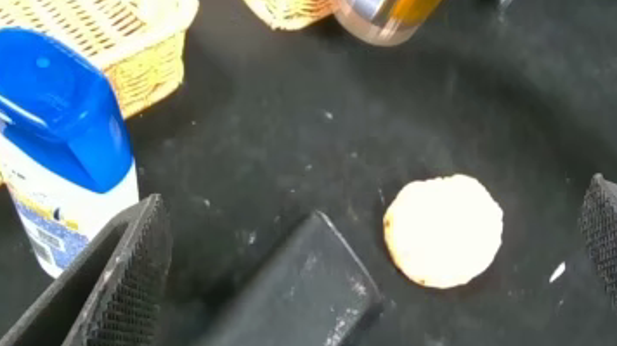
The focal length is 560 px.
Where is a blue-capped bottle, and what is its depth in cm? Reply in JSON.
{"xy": [54, 128], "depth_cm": 17.5}
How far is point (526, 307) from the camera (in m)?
0.401
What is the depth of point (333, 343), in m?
0.314
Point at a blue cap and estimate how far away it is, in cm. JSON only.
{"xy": [47, 94], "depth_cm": 17.6}
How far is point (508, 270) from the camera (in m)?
0.409
